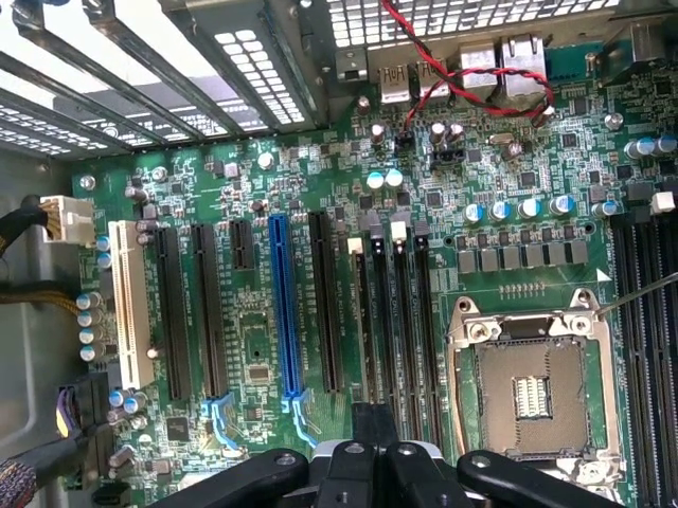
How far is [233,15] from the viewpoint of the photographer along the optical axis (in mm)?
112

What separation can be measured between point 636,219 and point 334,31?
0.150m

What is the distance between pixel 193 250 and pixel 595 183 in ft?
0.658

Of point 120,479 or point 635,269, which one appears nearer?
point 635,269

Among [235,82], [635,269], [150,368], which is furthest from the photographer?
[150,368]

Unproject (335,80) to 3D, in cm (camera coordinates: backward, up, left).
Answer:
(-20.1, 8.6, 0.1)

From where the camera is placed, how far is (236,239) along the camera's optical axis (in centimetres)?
20.8

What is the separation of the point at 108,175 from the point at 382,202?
0.491 ft

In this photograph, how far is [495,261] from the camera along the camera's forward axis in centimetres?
19.9

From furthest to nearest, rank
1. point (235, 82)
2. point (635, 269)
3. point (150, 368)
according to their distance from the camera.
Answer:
1. point (150, 368)
2. point (635, 269)
3. point (235, 82)

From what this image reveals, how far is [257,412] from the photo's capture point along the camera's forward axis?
0.714 feet

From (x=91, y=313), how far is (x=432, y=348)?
179 millimetres

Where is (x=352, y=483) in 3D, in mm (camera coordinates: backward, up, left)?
(-88, -47, -3)

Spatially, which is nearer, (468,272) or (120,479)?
(468,272)

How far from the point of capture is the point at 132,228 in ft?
0.699

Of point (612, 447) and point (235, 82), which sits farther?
point (612, 447)

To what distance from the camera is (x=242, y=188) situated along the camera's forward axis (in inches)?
8.60

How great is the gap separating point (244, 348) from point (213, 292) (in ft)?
0.110

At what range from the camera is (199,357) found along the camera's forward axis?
8.68 inches

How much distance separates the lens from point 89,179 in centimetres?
22.6

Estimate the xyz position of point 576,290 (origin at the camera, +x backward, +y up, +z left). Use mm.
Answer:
(-199, -15, -115)

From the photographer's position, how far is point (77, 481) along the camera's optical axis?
20.0 cm

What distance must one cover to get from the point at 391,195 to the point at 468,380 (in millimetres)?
100
